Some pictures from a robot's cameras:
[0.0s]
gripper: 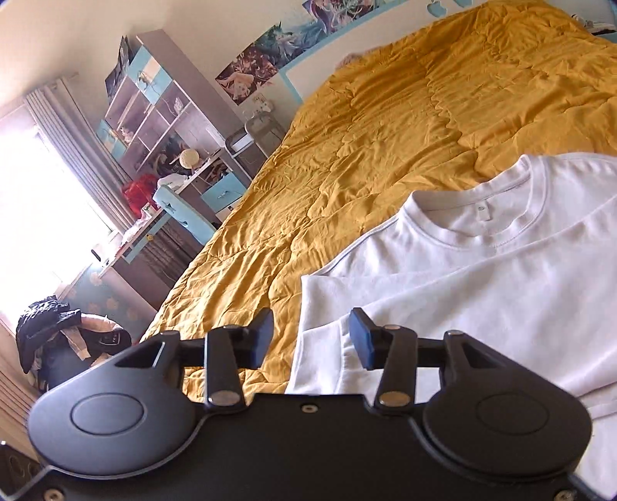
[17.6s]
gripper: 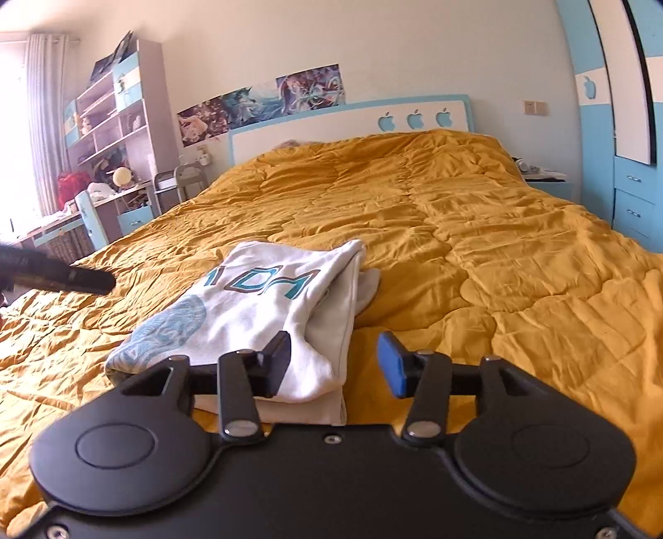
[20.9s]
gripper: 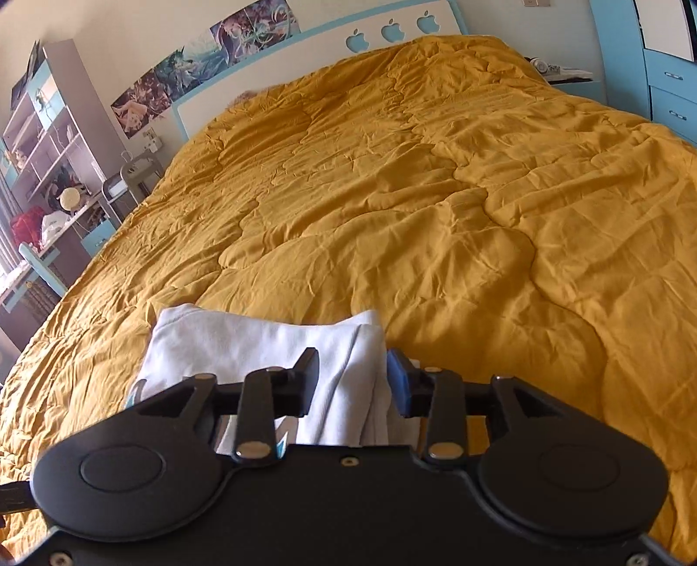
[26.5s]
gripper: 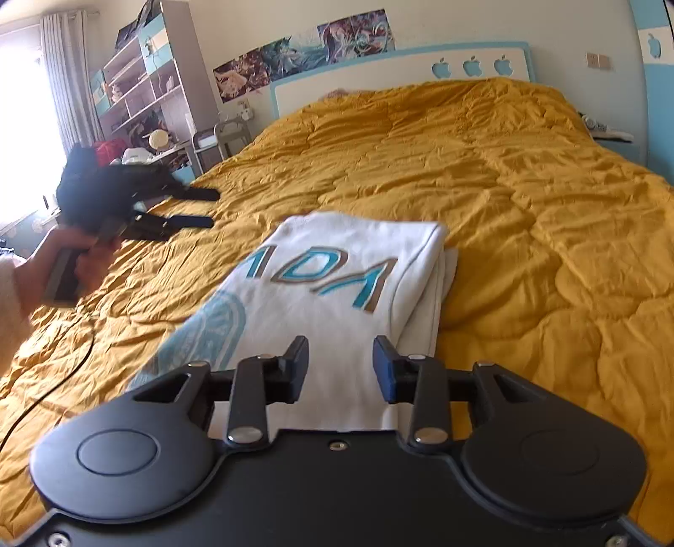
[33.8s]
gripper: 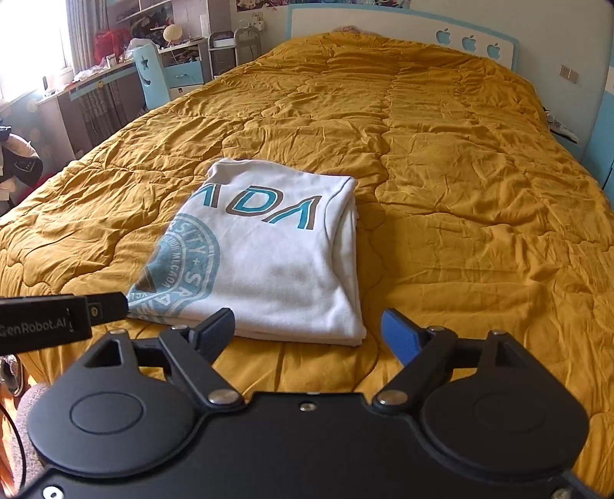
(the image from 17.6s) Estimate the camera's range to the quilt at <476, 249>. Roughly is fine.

About 435 mm

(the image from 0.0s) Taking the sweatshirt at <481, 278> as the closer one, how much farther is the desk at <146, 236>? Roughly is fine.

About 1628 mm

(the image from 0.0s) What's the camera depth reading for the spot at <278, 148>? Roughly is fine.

About 1261 mm

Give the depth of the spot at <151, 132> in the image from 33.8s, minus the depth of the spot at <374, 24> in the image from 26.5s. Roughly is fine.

-694 mm

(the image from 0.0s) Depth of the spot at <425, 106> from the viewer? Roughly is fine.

About 752 mm

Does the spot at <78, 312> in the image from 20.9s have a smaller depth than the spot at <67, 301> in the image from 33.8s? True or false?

False

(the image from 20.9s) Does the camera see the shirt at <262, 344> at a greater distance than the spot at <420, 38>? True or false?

False

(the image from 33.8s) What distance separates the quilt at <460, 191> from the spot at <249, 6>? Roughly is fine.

About 2122 mm

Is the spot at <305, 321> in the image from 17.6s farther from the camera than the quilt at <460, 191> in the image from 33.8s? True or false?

False

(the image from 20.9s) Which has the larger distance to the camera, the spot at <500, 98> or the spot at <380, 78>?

The spot at <380, 78>

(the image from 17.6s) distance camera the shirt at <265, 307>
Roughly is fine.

About 305 mm

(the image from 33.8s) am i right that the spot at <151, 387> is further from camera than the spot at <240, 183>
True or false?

False

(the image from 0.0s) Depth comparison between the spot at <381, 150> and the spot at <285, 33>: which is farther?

The spot at <285, 33>

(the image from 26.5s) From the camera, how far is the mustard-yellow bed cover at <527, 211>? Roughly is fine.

About 372 mm

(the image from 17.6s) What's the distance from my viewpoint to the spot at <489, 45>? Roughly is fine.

About 1336 mm

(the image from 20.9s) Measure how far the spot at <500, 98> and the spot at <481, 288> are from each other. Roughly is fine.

About 675 mm

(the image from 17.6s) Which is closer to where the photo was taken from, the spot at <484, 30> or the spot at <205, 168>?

The spot at <484, 30>

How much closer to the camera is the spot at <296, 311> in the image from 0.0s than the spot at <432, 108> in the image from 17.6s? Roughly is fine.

1181 mm

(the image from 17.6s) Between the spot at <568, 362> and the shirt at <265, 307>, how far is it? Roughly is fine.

About 286 mm

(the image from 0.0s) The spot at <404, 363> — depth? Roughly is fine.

About 70 mm

